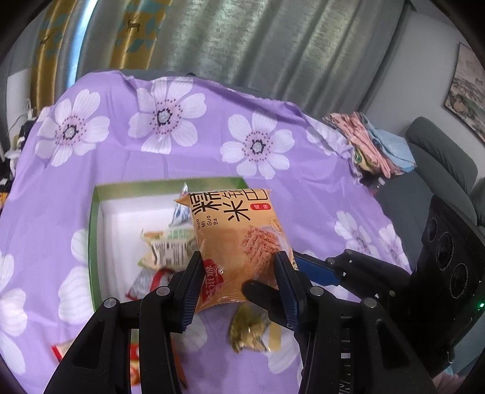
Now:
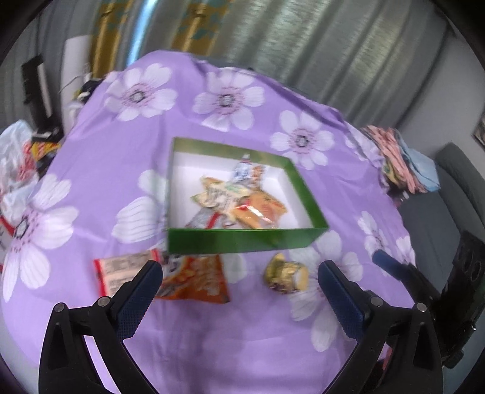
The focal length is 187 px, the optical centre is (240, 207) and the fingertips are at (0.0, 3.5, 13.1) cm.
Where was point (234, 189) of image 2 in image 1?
[180, 235]
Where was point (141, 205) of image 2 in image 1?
[78, 278]
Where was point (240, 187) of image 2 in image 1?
[186, 229]
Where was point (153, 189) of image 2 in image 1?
[86, 256]
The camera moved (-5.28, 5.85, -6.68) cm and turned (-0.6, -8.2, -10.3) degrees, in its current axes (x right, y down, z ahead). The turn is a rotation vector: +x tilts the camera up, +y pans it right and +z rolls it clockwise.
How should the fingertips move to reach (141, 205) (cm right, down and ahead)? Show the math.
In image 1: (78, 278)
Lens distortion: too large to triangulate
Depth: about 26.9 cm
Right of the camera: about -15.8 cm
Down from the camera: about -0.3 cm
Offset = (right, down, depth) - fingertips = (-15.8, -0.3, 26.9) - (0.0, 3.5, 13.1) = (-15.8, -3.8, 13.8) cm
Between the fingers? no
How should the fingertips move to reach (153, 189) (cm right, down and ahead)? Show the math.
In image 1: (86, 256)
Lens distortion: too large to triangulate
Depth: about 29.7 cm
Right of the camera: about -15.0 cm
Down from the camera: about -3.1 cm
Offset = (right, down, depth) - fingertips = (-15.0, -3.1, 29.7) - (0.0, 3.5, 13.1) = (-15.0, -6.6, 16.6) cm
Between the fingers? no
